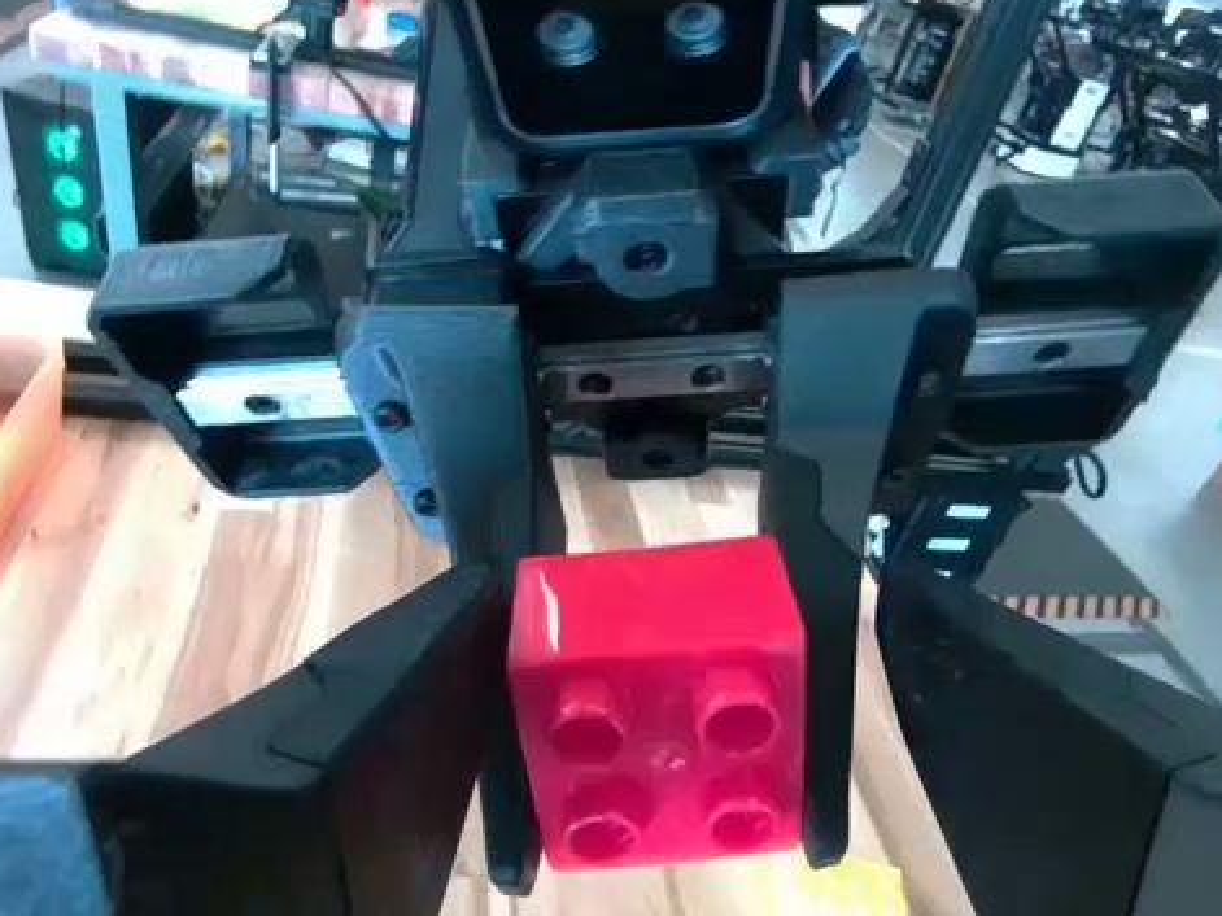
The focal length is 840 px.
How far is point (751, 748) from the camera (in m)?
0.094
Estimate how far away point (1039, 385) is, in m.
0.154
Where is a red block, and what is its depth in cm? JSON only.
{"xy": [660, 642], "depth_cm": 9.0}
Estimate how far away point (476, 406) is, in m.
0.134
